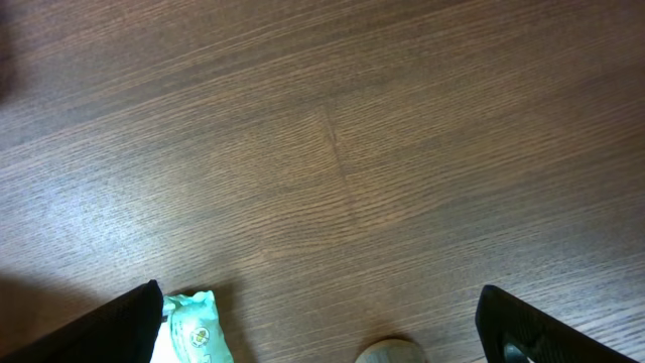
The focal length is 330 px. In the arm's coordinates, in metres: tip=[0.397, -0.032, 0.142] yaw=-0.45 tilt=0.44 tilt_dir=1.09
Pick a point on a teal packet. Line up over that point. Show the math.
Teal packet: pixel (200, 347)
Where the gripper would land: (317, 230)
Gap right in the picture ~ -0.077 m
Gap up in the picture ~ -0.074 m
Picture right, in the arm's axes = (cos(yaw), sin(yaw)) = (cos(-0.45), sin(-0.45)) = (0.900, -0.435)
Picture up, in the arm's axes = (-sin(yaw), cos(yaw)) = (0.435, 0.900)
Move = gap right * picture right + gap up * picture up = -0.077 * (0.900, -0.435) + (-0.074) * (0.435, 0.900) = (-0.101, -0.033) m
Target = tip + move = (0.397, -0.032) + (-0.101, -0.033) = (0.296, -0.065) m
Distance to move = sqrt((-0.101)**2 + (-0.033)**2) = 0.106 m
Lined up already (within 0.02 m)? 0.106 >= 0.02, so no
